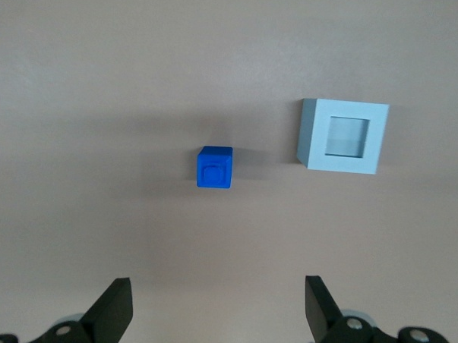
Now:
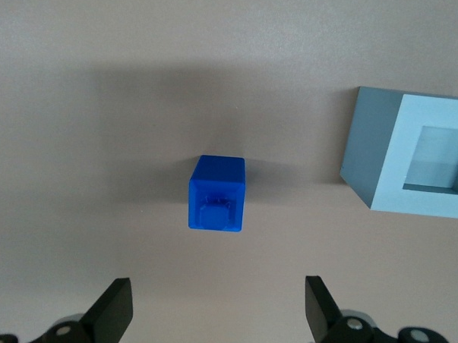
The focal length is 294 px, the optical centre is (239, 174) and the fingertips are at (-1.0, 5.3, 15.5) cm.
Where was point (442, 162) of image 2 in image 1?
[348, 140]
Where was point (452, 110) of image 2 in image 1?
[346, 106]
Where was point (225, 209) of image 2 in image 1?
[219, 170]
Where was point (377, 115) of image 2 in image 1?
[309, 113]
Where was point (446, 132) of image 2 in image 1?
[348, 120]
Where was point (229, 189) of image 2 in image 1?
[221, 160]
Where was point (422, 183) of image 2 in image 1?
[338, 153]
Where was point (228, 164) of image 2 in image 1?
[221, 148]
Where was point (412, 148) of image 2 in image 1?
[326, 130]
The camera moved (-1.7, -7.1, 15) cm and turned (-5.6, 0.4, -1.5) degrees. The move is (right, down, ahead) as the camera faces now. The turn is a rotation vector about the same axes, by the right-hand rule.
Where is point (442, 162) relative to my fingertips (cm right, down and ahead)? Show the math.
Same point in image 1: (348, 140)
Lens distortion: small
With the camera's turn undone = (348, 140) rotated by (5.6, -0.4, 1.5) degrees = (349, 113)
Disparity in x = 349 - 442 = -93 px
Pixels from centre = 349 - 239 = 110 px
Depth = (focal length · move right - pixels from centre · move ahead) / disparity = (294 · (-1.7) - 110 · 15) / (-93) = (-499.8 - 1650) / (-93) = -2149.8 / (-93) = 23.1 cm
Right of the camera ≈ 16.2 cm
Down from the camera ≈ -0.9 cm
From the fingertips = (right, down, depth) - fingertips = (16.2, -0.9, 23.1) - (-1.0, 5.3, 15.5) = (17.2, -6.2, 7.6) cm
Between the fingers? no
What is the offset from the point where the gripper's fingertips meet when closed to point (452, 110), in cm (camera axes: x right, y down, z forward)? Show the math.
Same point in image 1: (346, 106)
Lens distortion: small
With the camera's turn undone = (346, 106) rotated by (5.6, -0.4, 1.5) degrees = (349, 78)
Disparity in x = 349 - 452 = -103 px
Pixels from centre = 349 - 239 = 110 px
Depth = (focal length · move right - pixels from centre · move ahead) / disparity = (294 · (-1.7) - 110 · 15) / (-103) = (-499.8 - 1650) / (-103) = -2149.8 / (-103) = 20.9 cm
Right of the camera ≈ 15.3 cm
Down from the camera ≈ -4.6 cm
From the fingertips = (right, down, depth) - fingertips = (15.3, -4.6, 20.9) - (-1.0, 5.3, 15.5) = (16.3, -9.9, 5.4) cm
Between the fingers? no
